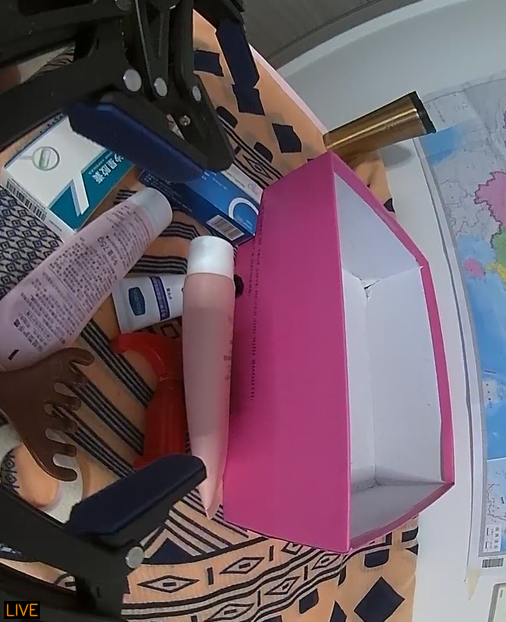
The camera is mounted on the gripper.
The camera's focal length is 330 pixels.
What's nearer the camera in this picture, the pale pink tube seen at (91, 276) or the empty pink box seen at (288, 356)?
The pale pink tube.
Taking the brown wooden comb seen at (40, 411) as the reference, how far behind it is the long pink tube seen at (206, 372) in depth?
2.1 inches.
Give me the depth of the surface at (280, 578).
8.5 inches.
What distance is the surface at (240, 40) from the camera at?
6.4 inches.
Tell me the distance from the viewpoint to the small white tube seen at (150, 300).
8.1 inches.
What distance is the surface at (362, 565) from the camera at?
11.6 inches.
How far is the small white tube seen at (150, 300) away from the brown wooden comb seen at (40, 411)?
4.0 inches.
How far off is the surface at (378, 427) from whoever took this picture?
14.7 inches.
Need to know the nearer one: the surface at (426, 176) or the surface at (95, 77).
The surface at (95, 77).
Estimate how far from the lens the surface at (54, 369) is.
5.5 inches.
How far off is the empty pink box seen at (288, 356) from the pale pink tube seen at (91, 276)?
5.1 inches.
